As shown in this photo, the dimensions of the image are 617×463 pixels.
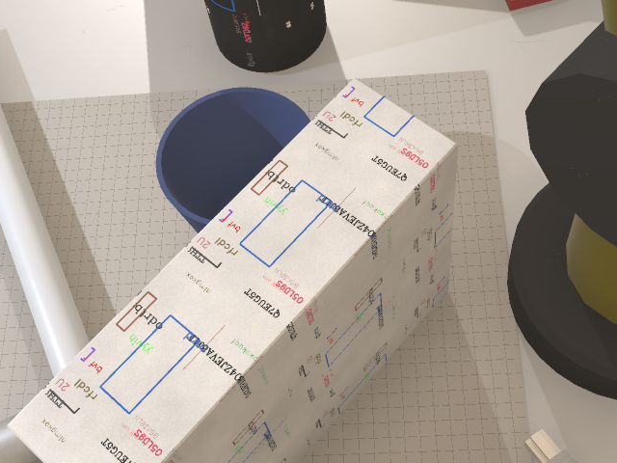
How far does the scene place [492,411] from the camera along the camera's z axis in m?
0.52

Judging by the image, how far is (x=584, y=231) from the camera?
0.47 m

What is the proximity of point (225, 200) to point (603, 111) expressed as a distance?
293 millimetres

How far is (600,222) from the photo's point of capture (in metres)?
0.40

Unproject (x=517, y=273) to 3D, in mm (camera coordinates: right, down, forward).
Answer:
(112, 22, 519)

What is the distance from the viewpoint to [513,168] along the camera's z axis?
590 mm

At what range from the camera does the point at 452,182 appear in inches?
17.54

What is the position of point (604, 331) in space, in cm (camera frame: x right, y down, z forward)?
(15.2, 5.1, 49.8)

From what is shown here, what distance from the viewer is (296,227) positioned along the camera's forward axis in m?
0.41

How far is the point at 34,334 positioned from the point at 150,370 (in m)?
0.21

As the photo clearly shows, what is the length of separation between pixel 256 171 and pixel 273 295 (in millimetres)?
203

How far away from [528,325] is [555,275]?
30 millimetres

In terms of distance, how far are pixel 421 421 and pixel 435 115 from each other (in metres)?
0.20

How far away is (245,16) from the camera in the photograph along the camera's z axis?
58.8 centimetres

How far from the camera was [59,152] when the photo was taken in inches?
24.68

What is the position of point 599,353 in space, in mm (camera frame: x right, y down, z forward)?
(148, 62, 492)

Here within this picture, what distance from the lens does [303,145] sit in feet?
1.40

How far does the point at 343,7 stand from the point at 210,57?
0.10 m
